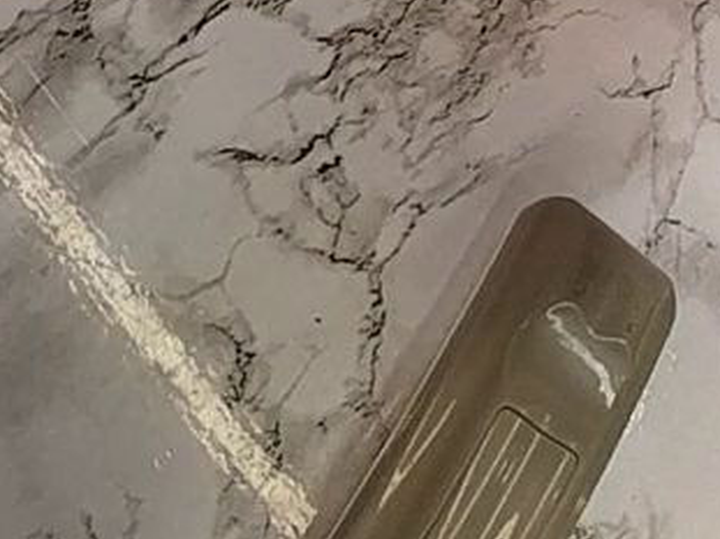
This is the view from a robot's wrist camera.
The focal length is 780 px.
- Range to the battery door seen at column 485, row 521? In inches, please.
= 6.2
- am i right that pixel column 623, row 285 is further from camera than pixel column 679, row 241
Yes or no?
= No.
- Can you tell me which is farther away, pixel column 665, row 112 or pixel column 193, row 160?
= pixel column 665, row 112
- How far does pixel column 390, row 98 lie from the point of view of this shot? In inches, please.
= 7.6
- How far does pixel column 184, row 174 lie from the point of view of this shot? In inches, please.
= 6.9
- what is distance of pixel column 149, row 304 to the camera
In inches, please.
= 6.6
